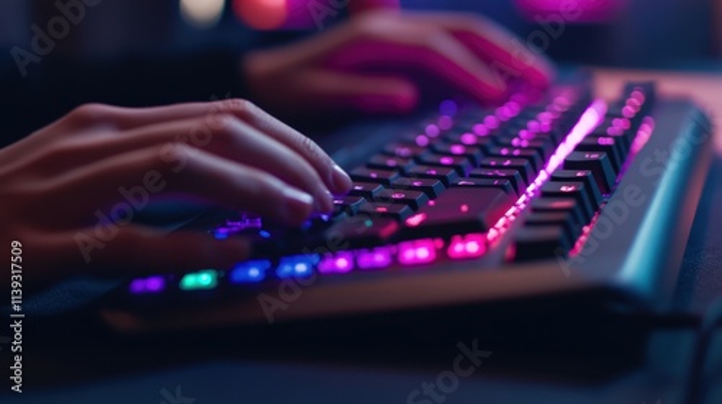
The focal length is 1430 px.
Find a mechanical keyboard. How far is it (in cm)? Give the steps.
Pixel: (465, 218)
Opposite edges: (101, 309), (708, 157)
Size in the image = sqrt((708 - 101)^2 + (309 - 157)^2) = 626 px
Real size ≈ 33.0 cm
Distance from the camera = focal length * real size / size in the image = 1430 * 33.0 / 626 = 75.4 cm
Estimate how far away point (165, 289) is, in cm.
73.1
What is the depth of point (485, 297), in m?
0.677
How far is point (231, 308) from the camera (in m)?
0.713
